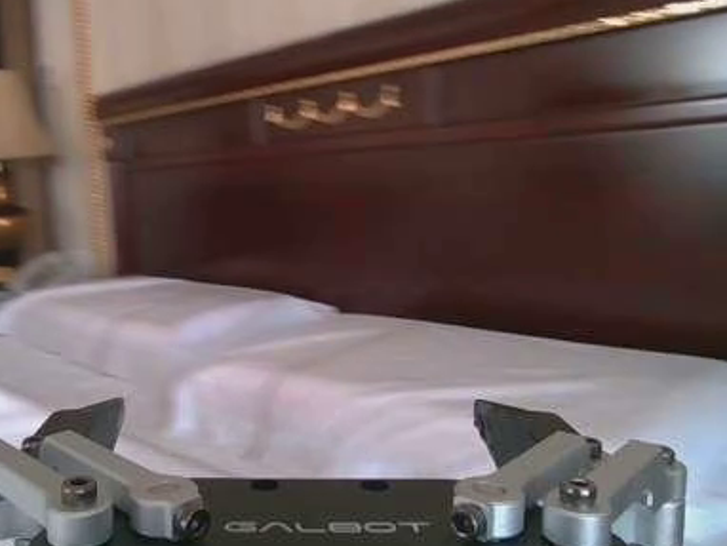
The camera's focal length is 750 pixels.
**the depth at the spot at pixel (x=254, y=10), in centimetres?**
~163.1 centimetres.

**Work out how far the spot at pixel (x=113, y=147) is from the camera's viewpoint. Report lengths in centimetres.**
~206.0 centimetres.

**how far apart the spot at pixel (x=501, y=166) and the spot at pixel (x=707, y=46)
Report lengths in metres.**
~0.331 metres.

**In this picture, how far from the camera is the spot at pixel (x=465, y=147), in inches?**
~48.8 inches.

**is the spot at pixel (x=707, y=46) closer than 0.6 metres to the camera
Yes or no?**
No.

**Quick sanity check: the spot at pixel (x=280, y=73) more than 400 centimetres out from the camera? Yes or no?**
No.

